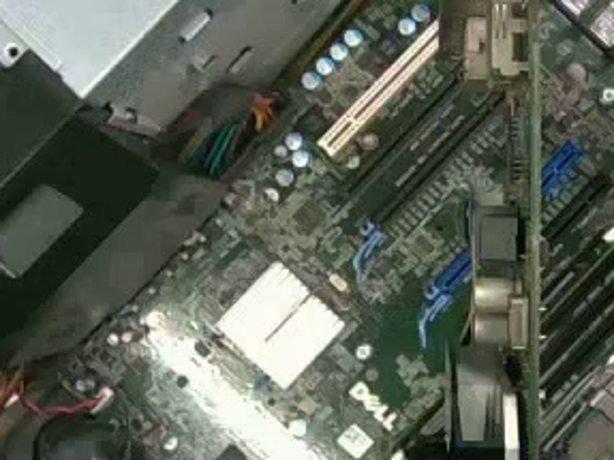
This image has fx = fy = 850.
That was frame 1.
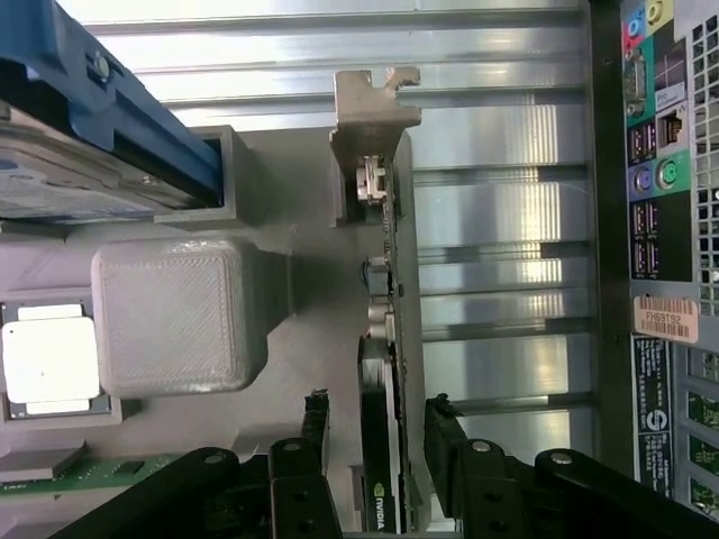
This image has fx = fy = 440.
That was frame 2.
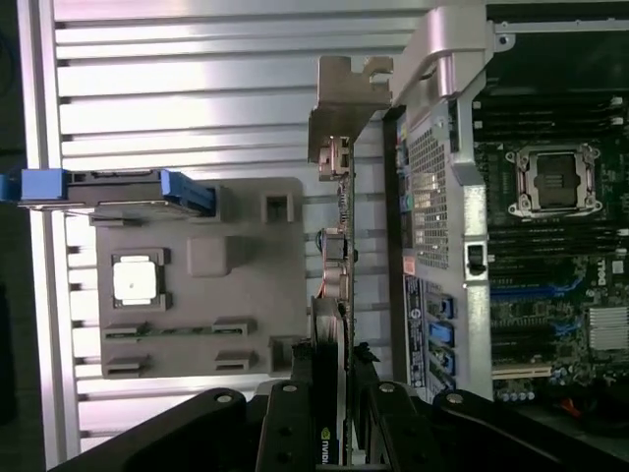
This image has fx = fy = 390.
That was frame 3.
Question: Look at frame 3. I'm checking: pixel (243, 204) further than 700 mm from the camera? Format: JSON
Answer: {"estimate": false}

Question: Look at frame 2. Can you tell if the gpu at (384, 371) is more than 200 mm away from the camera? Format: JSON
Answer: {"estimate": false}

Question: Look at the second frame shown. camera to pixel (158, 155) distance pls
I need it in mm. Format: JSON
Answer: {"estimate_mm": 126}

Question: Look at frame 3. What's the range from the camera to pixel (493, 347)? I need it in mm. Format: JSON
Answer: {"estimate_mm": 405}

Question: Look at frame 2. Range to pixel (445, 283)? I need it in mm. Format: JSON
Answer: {"estimate_mm": 227}

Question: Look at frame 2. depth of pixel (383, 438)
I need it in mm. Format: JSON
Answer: {"estimate_mm": 145}

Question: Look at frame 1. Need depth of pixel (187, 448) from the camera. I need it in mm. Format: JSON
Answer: {"estimate_mm": 409}

